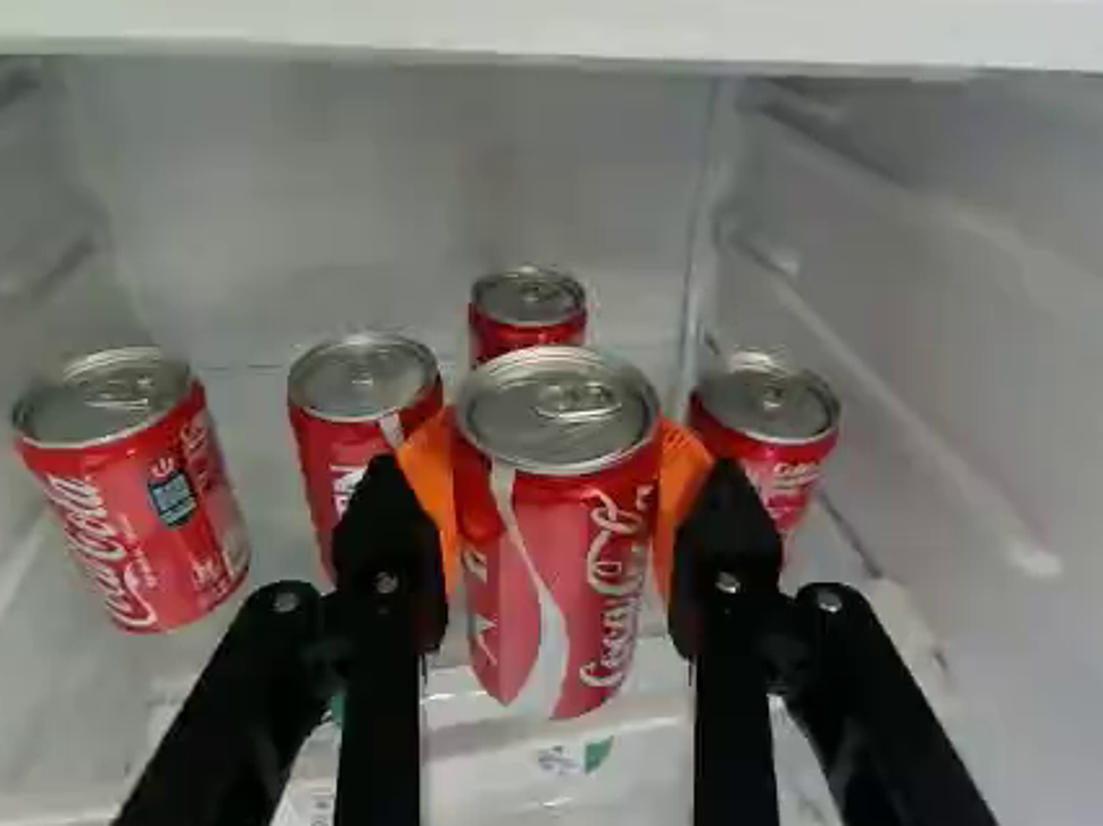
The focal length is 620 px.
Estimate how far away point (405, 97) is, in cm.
35.8
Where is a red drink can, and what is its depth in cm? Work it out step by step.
Position in the image: (524, 304)
Endpoints: (469, 321), (584, 299)
Size in pixels = sqrt((584 - 469)^2 + (321 - 299)^2) = 117 px
Real size ≈ 5.5 cm
Distance = focal length * real size / size in pixels = 620 * 5.5 / 117 = 29.1 cm
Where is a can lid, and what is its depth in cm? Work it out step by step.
Position in the image: (542, 407)
Endpoints: (456, 410), (656, 410)
Size in pixels = 656 - 456 = 200 px
Real size ≈ 5.2 cm
Distance = focal length * real size / size in pixels = 620 * 5.2 / 200 = 16.1 cm
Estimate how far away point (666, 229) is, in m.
0.43
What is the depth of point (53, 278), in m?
0.31
